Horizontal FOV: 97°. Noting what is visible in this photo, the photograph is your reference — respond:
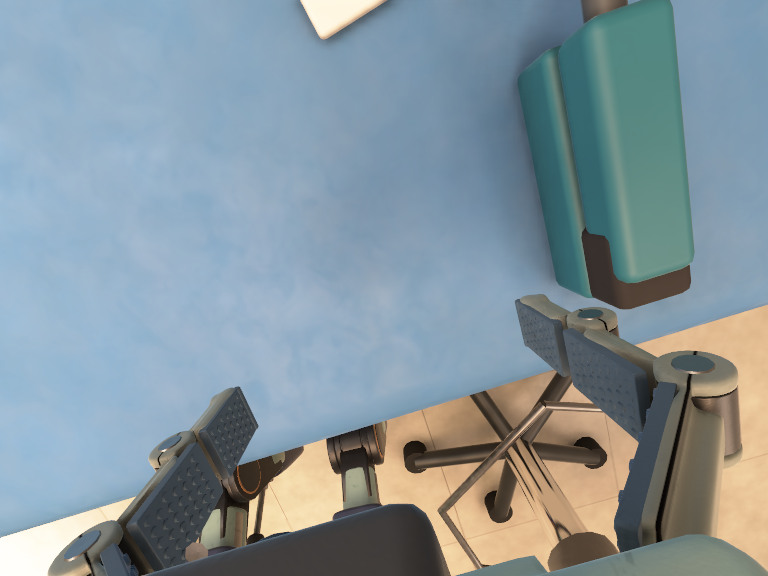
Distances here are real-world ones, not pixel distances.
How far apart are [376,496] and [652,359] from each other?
59.8 cm

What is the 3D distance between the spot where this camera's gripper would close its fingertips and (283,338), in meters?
0.174

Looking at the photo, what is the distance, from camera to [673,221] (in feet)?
0.688

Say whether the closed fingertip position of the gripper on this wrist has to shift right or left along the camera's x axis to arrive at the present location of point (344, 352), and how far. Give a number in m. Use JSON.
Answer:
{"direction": "left", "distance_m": 0.036}

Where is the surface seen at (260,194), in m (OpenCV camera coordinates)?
(-0.102, -0.077, 0.283)

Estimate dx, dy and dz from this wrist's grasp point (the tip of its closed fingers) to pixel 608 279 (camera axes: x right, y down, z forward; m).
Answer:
(0.155, -0.044, 0.067)

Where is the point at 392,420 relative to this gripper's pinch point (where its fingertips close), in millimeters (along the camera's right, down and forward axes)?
(30, 414, 1000)

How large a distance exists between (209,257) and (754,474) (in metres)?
1.961

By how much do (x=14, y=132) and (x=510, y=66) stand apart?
38.8 cm

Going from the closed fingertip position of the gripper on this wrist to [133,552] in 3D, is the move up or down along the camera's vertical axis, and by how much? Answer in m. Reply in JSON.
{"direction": "down", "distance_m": 0.039}

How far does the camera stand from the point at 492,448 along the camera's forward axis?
107.3 cm

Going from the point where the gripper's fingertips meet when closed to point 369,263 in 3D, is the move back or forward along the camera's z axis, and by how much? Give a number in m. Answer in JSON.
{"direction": "forward", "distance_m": 0.133}

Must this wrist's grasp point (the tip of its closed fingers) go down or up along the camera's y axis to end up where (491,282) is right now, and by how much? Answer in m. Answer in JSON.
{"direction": "up", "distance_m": 0.043}

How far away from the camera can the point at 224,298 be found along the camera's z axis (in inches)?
11.98

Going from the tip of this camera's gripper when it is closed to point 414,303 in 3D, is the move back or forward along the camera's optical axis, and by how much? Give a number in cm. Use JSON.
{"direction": "forward", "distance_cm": 14.4}

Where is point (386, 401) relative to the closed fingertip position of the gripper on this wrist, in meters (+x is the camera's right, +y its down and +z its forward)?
(0.003, 0.075, 0.171)

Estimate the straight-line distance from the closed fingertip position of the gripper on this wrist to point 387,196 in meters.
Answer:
0.165

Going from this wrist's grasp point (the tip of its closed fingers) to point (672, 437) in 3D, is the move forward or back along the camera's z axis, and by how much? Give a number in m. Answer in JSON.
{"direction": "back", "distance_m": 0.098}

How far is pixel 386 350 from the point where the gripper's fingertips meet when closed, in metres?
0.156

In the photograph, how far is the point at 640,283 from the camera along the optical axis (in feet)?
0.743
